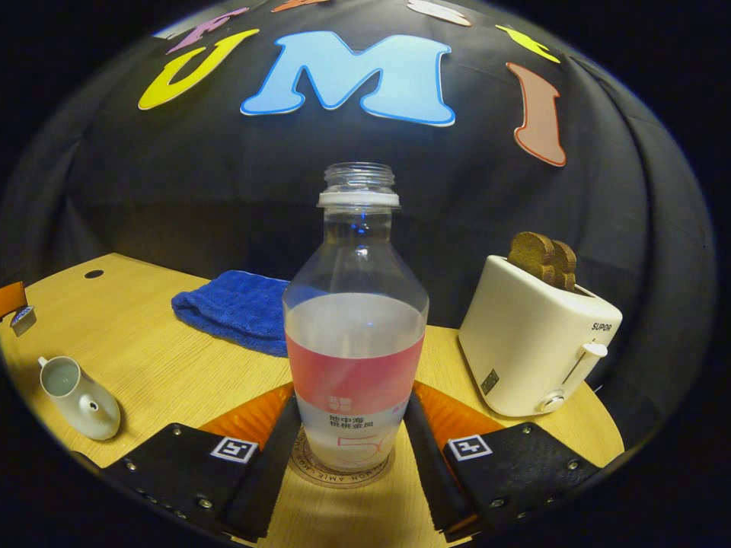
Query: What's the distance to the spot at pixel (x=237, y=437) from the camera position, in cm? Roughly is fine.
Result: 6
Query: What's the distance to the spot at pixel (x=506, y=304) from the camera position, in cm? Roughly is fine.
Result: 22
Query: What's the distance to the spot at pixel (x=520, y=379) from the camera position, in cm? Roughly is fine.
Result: 17
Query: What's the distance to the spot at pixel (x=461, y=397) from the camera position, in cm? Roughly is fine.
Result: 22
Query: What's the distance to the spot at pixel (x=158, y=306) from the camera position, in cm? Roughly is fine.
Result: 26
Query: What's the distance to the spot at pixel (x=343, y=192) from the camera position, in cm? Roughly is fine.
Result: 7
